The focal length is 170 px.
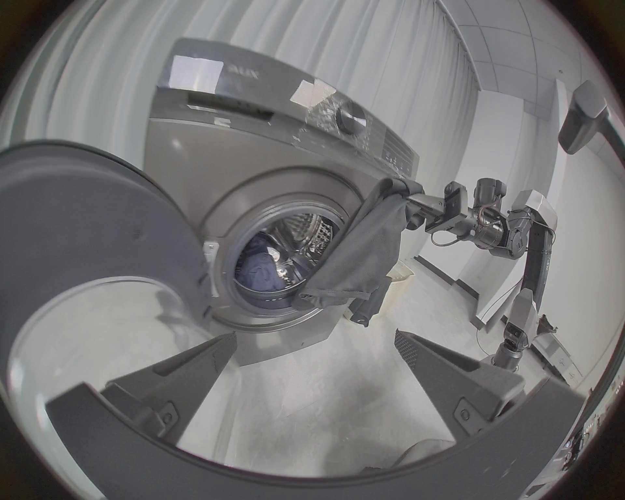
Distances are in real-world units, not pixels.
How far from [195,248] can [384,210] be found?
0.900ft

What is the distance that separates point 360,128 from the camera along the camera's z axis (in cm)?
25.3

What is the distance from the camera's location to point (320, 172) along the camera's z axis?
29.3 centimetres

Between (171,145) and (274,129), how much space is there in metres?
0.145

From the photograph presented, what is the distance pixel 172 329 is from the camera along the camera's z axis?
167 mm

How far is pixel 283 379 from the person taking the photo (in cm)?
53.7

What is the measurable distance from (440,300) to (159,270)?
209.8 cm

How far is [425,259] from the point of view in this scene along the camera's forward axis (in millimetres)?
2165

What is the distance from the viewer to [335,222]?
1.232 feet

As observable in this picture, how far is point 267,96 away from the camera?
174 mm

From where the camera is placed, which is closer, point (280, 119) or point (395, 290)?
point (280, 119)

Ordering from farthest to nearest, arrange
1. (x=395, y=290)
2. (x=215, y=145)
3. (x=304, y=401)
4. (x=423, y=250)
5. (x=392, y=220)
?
(x=423, y=250) → (x=395, y=290) → (x=304, y=401) → (x=392, y=220) → (x=215, y=145)

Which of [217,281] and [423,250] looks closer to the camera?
[217,281]

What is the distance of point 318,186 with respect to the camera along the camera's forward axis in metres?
0.312

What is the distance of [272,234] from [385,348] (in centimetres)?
84.0

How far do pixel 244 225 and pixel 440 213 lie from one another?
0.335 m

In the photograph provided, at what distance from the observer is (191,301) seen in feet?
0.679

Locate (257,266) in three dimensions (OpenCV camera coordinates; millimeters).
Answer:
(-176, 58, 529)

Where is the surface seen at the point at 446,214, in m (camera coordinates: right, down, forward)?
(0.224, -0.058, 0.233)

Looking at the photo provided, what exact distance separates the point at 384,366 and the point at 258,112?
40.16 inches

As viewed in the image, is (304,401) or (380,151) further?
(304,401)

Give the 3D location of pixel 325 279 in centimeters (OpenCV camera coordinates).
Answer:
(2.2, 5.2, 27.8)

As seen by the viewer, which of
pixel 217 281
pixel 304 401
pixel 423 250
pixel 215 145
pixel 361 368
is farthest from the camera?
pixel 423 250
